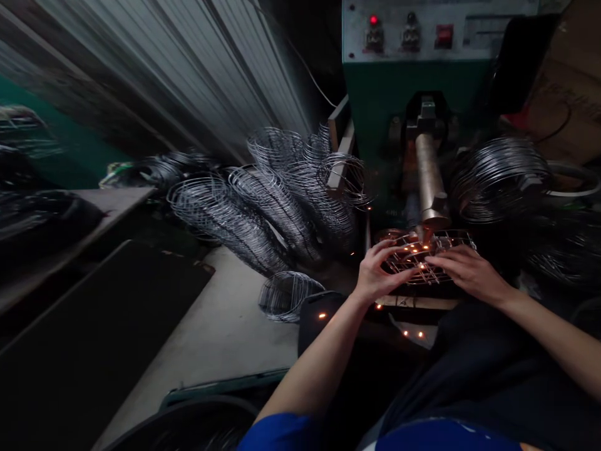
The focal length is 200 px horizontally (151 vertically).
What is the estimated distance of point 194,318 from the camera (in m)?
1.275

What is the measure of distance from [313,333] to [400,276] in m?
0.217

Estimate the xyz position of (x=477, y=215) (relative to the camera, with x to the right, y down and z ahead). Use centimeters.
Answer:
(44.4, -3.7, 39.0)

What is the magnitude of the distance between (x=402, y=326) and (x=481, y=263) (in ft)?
2.355

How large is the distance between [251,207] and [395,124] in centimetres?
57.6

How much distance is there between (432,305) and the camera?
2.132ft

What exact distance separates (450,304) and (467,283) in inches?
22.36

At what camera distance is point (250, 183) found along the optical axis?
80.5cm

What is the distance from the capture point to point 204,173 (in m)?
1.534

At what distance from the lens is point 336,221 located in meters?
0.750

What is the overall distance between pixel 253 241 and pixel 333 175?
549 mm

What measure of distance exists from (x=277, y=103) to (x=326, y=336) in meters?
1.346

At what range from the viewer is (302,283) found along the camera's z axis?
0.730 metres

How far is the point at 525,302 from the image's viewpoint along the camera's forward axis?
0.182 metres

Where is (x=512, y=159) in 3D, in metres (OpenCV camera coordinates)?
(0.419, -0.186, 0.277)

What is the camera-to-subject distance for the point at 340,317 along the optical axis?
327 millimetres

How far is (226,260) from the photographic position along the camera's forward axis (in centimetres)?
143.3

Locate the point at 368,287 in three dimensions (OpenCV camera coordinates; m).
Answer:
(0.112, 0.144, 0.327)
